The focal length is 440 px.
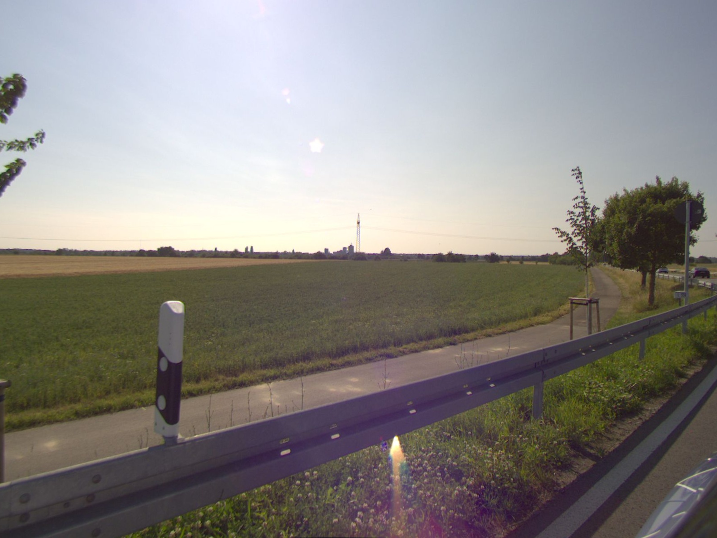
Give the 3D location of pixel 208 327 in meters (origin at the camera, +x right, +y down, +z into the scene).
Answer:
(-6.42, 2.39, 18.73)

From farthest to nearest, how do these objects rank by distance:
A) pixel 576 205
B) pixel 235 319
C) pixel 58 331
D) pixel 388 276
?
pixel 388 276 → pixel 235 319 → pixel 58 331 → pixel 576 205

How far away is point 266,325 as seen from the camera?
19419 millimetres

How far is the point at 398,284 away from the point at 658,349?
44.5 metres

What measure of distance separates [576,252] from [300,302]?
1922cm

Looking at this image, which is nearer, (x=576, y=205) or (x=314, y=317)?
(x=576, y=205)

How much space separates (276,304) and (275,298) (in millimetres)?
6443

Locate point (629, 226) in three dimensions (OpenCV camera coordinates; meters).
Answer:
(16.07, -2.42, 27.42)

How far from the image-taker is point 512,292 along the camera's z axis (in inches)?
1689

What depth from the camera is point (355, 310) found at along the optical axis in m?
25.2

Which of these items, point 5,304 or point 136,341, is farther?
point 5,304

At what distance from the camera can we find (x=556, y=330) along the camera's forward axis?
23.1 m

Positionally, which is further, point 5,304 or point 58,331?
point 5,304

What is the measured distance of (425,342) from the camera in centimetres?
1826

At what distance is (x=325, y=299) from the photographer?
32.5m

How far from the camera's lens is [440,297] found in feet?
115

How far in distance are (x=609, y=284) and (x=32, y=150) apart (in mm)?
64152

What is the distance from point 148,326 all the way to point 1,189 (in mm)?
16013

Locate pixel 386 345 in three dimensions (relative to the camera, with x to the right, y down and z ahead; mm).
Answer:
(1067, 2917, 17663)

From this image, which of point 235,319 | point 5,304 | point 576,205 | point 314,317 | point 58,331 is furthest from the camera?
point 5,304

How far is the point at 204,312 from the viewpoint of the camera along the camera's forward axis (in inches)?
892

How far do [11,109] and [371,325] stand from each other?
1847cm

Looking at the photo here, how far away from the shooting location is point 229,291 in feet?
128
